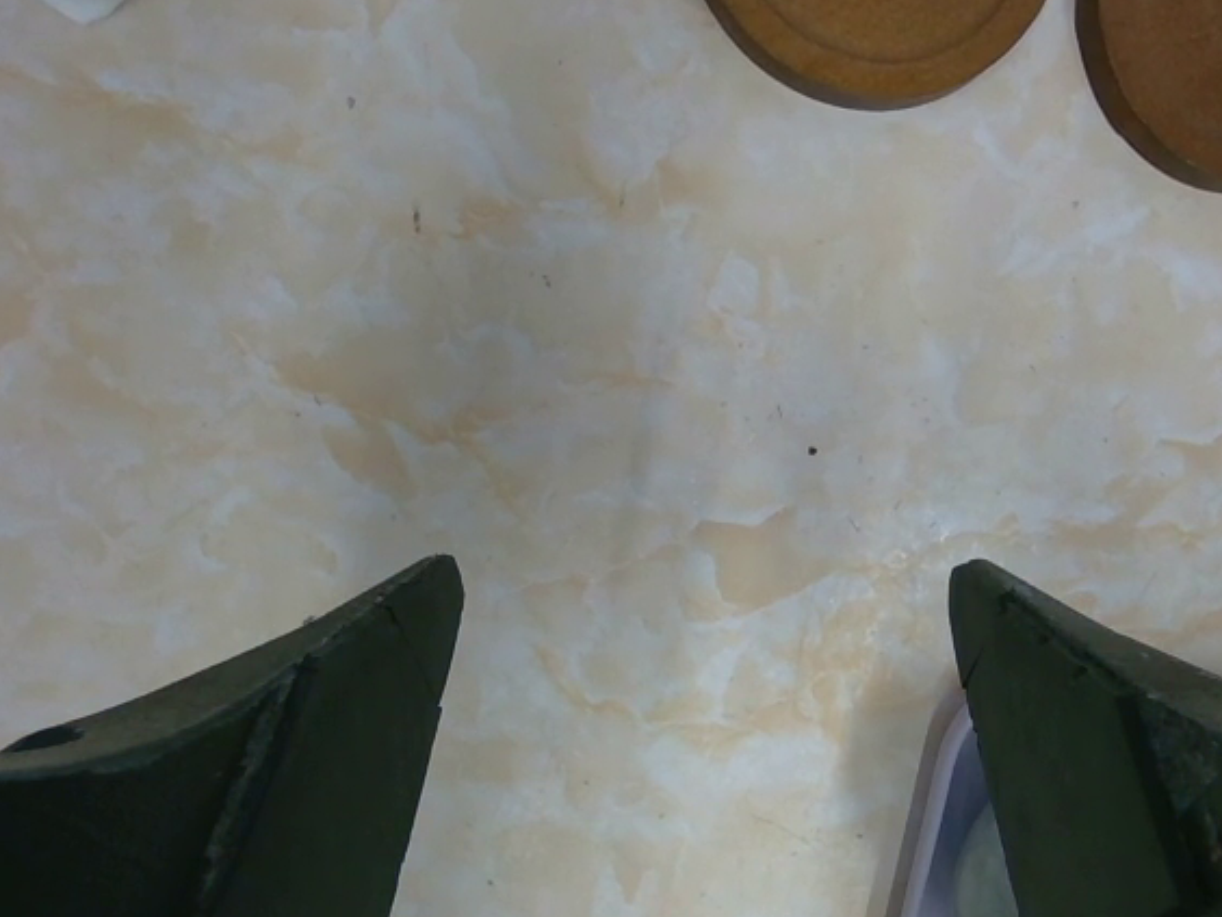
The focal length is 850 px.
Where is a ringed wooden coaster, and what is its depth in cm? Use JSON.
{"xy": [859, 29], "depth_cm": 23.3}
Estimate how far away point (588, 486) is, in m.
0.24
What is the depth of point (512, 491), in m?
0.24
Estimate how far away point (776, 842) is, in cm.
25.8
